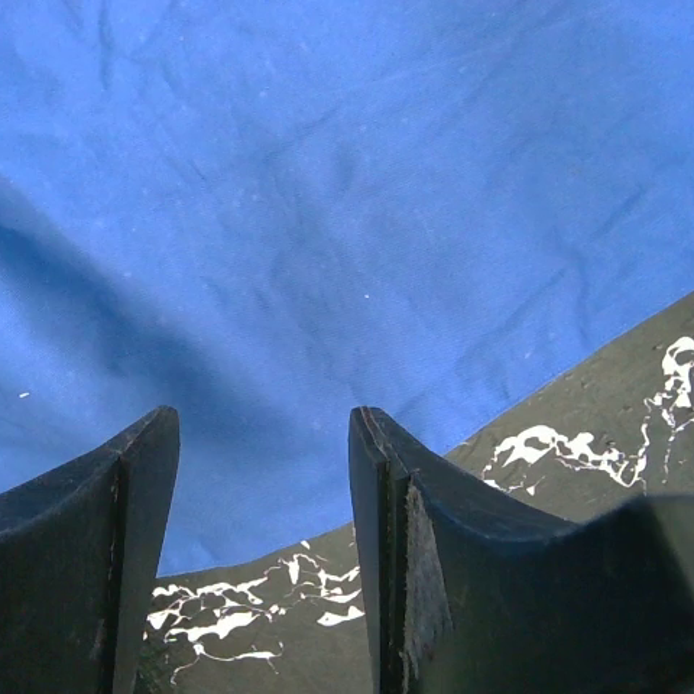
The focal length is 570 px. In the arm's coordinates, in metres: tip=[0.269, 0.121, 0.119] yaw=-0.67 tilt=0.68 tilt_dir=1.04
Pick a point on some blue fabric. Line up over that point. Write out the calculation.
Blue fabric: pixel (265, 217)
Where the gripper would land: (293, 345)
Gap right in the picture: about -0.012 m
Gap up in the picture: about 0.053 m
Picture right, in the arm's axes = (cos(yaw), sin(yaw)) = (cos(-0.67), sin(-0.67)) = (0.784, -0.621)
Picture up, in the arm's axes = (-sin(yaw), cos(yaw)) = (0.621, 0.784)
Move = gap right * picture right + gap up * picture up = -0.012 * (0.784, -0.621) + 0.053 * (0.621, 0.784) = (0.024, 0.049) m
Goal = tip + move = (0.269, 0.121) + (0.024, 0.049) = (0.293, 0.170) m
Length of the move = sqrt(0.024^2 + 0.049^2) = 0.055 m
Lined up before moving (within 0.02 m)? 0.055 >= 0.02, so no
